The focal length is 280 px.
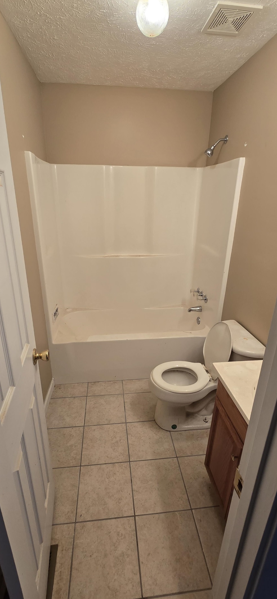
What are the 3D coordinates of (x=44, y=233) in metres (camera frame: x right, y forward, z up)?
(-0.73, 2.18, 0.51)

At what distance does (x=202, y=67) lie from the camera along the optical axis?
6.49 ft

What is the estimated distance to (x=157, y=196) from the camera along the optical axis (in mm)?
2725

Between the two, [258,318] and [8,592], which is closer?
[8,592]

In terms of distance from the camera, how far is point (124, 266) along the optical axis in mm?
2872

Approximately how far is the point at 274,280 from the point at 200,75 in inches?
66.0

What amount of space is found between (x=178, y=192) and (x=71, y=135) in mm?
1085

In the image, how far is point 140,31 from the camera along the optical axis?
1.55 metres

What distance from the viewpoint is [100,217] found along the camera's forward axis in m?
2.73

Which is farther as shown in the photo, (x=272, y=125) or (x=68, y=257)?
(x=68, y=257)

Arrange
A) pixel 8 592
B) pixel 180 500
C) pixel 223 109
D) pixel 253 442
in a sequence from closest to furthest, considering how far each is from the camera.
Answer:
pixel 253 442 < pixel 8 592 < pixel 180 500 < pixel 223 109

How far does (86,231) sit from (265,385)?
96.6 inches

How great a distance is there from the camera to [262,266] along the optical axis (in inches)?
69.3

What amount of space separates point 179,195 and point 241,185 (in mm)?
855

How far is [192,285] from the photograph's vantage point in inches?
117

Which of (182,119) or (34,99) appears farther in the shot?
(182,119)

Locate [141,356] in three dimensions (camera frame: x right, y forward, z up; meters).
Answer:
(0.03, 2.44, -0.49)

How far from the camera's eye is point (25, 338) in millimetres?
1022

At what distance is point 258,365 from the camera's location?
4.60ft

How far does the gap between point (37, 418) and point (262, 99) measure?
212cm

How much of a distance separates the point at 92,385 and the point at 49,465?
1093mm

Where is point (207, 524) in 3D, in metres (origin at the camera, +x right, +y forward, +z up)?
(0.35, 1.45, -1.14)

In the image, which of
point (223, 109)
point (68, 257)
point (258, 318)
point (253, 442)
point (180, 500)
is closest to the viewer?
point (253, 442)
